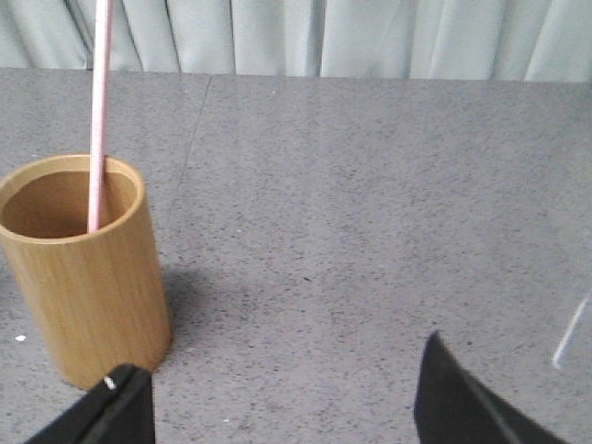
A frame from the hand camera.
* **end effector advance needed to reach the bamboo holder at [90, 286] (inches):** 6.5
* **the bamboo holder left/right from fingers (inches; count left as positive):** 3.9
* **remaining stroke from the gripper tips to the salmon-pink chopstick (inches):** 8.3
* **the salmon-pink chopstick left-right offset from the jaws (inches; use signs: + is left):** 4.2
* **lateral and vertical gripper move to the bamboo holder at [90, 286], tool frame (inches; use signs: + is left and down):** (3.9, 1.9)
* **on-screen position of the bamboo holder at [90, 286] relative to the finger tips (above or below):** above
